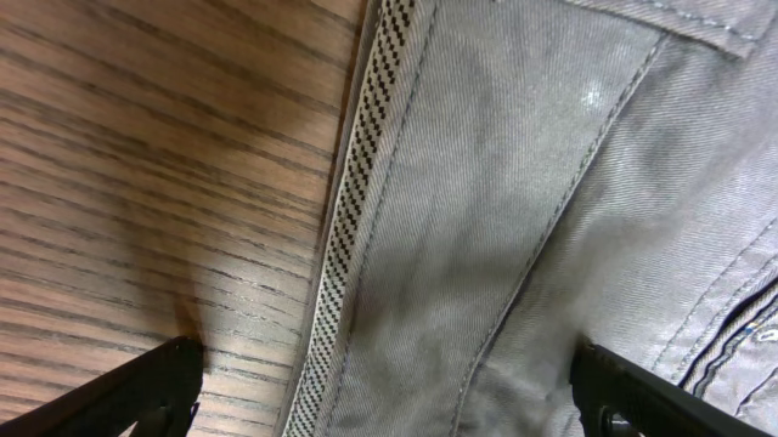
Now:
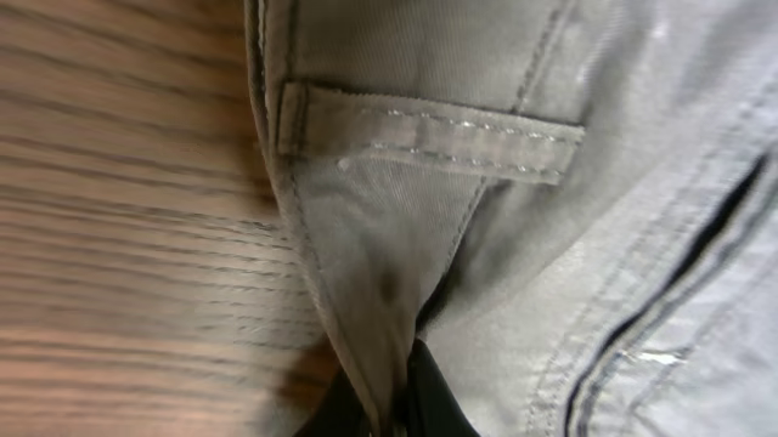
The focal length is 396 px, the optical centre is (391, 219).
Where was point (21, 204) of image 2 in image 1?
[202, 186]
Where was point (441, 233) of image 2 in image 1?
[599, 275]
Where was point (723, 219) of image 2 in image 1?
out of view
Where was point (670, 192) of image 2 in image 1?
out of view
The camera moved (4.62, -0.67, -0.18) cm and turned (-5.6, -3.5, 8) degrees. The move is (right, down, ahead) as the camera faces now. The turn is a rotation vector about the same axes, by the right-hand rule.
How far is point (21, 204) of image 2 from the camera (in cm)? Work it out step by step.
Same point in image 1: (202, 186)
Lens distortion: small
Corrected for the turn = (202, 186) rotated by (5.6, 3.5, -8) degrees = (224, 173)
Parallax in x = 224 - 21 = 203 px
Pixels from centre = 224 - 391 = -167 px
Depth = (focal length · move right - pixels from centre · move ahead) / parallax = (396 · 4.62 - (-167) · (-0.18)) / 203 = (1829.52 - 30.06) / 203 = 1799.46 / 203 = 8.9 cm
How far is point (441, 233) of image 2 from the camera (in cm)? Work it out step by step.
Same point in image 1: (599, 275)
Lens distortion: small
Corrected for the turn = (599, 275) rotated by (5.6, 3.5, -8) degrees = (633, 205)
Parallax in x = 633 - 441 = 192 px
Pixels from centre = 633 - 391 = 242 px
Depth = (focal length · move right - pixels from centre · move ahead) / parallax = (396 · 4.62 - 242 · (-0.18)) / 192 = (1829.52 - (-43.56)) / 192 = 1873.08 / 192 = 9.8 cm
